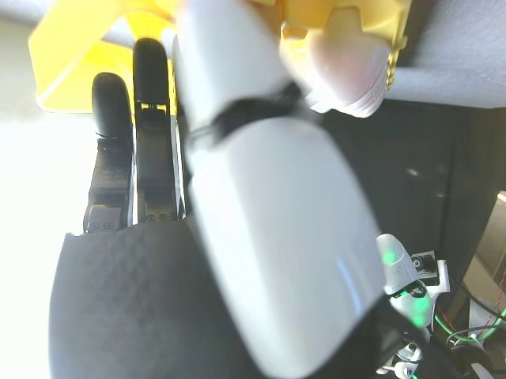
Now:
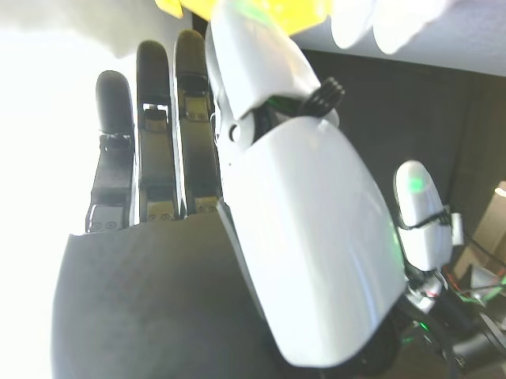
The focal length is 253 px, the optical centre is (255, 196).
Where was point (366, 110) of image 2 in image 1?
[354, 142]
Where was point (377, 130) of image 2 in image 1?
[367, 161]
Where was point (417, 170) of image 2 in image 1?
[390, 243]
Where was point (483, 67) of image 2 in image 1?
[461, 102]
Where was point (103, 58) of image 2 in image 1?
[93, 133]
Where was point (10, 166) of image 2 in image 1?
[7, 247]
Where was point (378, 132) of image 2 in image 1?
[368, 162]
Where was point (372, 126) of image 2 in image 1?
[362, 157]
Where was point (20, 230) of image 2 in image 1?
[17, 307]
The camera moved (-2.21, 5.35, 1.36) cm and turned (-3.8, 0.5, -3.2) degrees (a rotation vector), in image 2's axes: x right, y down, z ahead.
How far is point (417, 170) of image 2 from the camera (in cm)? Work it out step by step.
Same point in image 1: (390, 243)
Lens distortion: small
Without the rotation = (390, 243) rotated by (3.8, -0.5, 3.2) degrees = (383, 233)
Shift in y = 233 - 170 = 63 px
Pixels from centre = 233 - 196 = 37 px
Depth = (focal length · move down - pixels from centre · move ahead) / shift = (253 · 5.35 - 37 · 1.36) / 63 = (1353.55 - 50.32) / 63 = 1303.23 / 63 = 20.7 cm
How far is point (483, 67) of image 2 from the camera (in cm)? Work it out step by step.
Same point in image 1: (461, 102)
Lens distortion: too large to triangulate
Depth by eye ≈ 46.0 cm
